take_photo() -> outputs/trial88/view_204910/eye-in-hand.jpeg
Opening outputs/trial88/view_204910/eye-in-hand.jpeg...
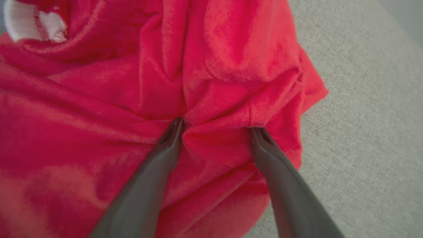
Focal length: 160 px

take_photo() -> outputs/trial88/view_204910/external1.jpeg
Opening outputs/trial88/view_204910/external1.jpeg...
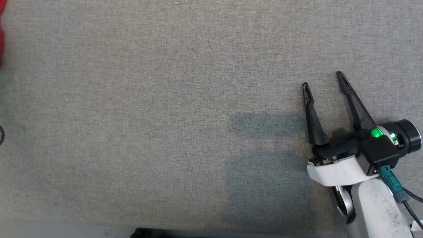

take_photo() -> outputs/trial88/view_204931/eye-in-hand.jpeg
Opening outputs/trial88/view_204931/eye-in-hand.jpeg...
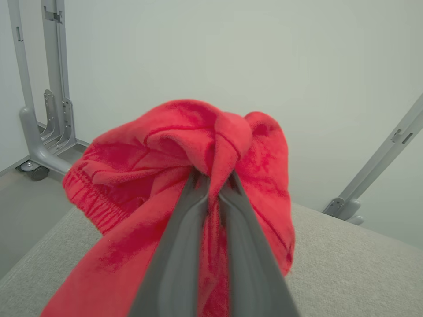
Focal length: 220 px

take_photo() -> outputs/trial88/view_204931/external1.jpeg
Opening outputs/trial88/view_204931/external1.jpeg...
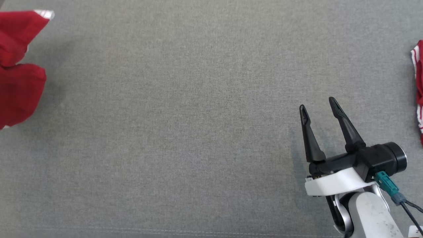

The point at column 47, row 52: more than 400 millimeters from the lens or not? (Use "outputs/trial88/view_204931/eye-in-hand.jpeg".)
yes
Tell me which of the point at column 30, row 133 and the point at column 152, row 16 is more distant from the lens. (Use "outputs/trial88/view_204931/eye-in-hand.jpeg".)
the point at column 30, row 133
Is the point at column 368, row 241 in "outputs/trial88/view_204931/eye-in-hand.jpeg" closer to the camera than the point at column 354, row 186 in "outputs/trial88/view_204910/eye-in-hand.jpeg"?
no
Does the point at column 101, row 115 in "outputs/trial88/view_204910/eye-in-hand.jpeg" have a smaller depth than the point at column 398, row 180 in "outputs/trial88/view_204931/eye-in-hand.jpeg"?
yes
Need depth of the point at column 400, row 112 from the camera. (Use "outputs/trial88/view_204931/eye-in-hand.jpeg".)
530 millimeters
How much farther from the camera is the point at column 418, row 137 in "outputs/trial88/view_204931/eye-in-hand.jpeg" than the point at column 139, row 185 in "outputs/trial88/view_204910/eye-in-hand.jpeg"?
497 millimeters
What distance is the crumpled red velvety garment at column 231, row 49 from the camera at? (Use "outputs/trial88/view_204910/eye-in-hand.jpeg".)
74 millimeters
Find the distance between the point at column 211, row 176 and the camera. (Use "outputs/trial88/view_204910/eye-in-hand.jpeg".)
88 millimeters
